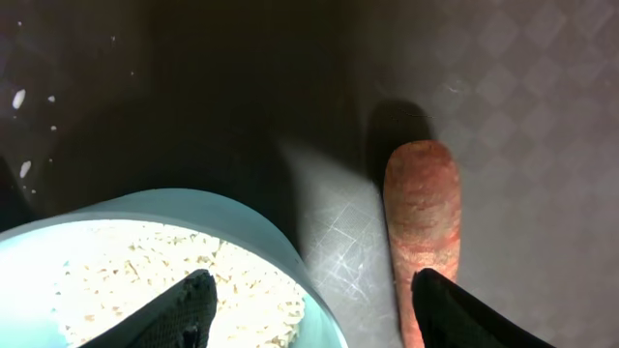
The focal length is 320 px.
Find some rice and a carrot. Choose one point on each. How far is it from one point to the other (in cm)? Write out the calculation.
Rice: at (112, 279), depth: about 12.1 cm
Carrot: at (422, 182), depth: about 10.1 cm
Gap across the image: about 11.9 cm
Depth gap = 12.1 - 10.1 = 2.0 cm
Total distance = sqrt(gap across the image^2 + depth gap^2) = sqrt(11.9^2 + 2.0^2) = 12.1 cm
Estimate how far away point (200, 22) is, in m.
0.10
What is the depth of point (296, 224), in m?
0.13
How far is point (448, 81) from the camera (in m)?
0.11
